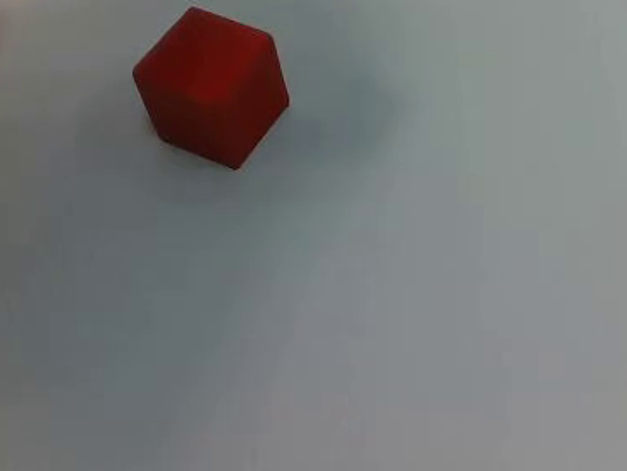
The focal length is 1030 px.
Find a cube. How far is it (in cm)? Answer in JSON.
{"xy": [209, 85], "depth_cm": 47.2}
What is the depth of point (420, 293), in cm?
44.7
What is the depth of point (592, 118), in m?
0.504
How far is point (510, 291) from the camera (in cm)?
44.3
